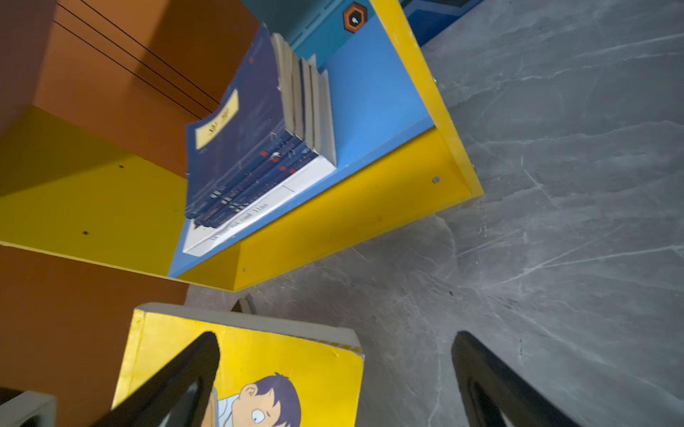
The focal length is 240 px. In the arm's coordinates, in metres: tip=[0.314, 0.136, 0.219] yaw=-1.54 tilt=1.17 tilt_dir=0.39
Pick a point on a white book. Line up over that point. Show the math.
White book: pixel (258, 210)
Going straight down, the gripper lands at: (471, 358)
Error right in the image ≈ -0.152 m
Error up in the image ≈ 0.142 m
Image right, in the arm's axes = (cos(yaw), sin(yaw)) = (cos(-1.54), sin(-1.54)) = (0.031, -1.000)
Image up, in the arm's axes = (-sin(yaw), cos(yaw)) = (1.000, 0.031)
Move = error right * image right + error up * image up = -0.152 * (0.031, -1.000) + 0.142 * (1.000, 0.031) = (0.137, 0.156) m
Goal = tip + move = (0.314, 0.136) + (0.137, 0.156) = (0.451, 0.292) m
Length of the move = sqrt(0.137^2 + 0.156^2) = 0.208 m
Lined up before moving (within 0.02 m)? 0.208 >= 0.02, so no
